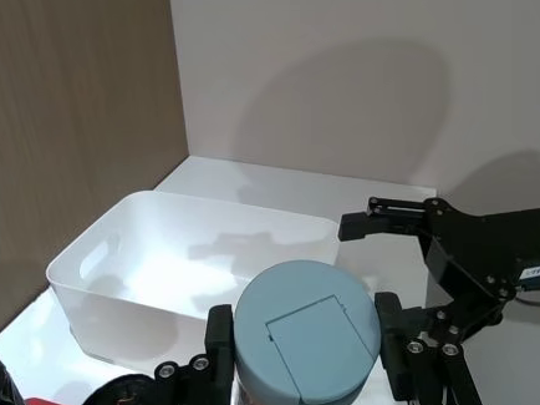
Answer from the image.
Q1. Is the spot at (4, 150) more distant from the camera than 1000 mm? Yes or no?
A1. No.

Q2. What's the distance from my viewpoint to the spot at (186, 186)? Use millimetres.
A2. Its depth is about 896 mm.

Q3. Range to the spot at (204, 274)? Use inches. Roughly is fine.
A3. Maybe 27 in.

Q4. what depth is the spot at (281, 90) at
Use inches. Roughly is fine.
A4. 33 in from the camera.

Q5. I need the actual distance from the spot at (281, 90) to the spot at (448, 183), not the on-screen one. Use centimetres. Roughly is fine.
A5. About 33 cm, straight-line.

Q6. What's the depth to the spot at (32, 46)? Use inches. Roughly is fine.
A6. Approximately 22 in.

